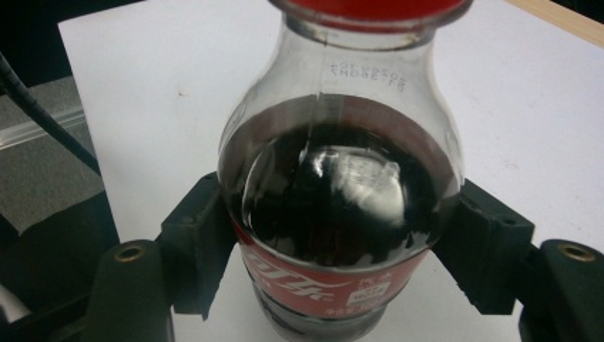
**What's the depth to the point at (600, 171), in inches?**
Roughly 9.2 in.

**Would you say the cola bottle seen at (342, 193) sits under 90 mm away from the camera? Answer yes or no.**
Yes.

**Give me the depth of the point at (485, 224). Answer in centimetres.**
7.3 cm, roughly.

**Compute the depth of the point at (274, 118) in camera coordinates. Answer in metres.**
The camera is 0.069 m from the point at (274, 118).

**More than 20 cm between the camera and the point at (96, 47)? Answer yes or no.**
Yes.

